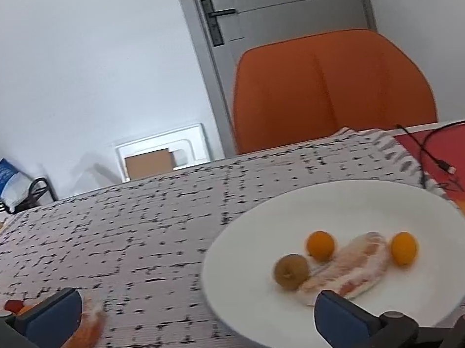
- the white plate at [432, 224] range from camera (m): 0.246
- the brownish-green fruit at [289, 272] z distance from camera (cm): 25.9
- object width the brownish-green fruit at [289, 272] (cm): 2.8
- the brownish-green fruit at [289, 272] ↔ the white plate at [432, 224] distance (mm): 123
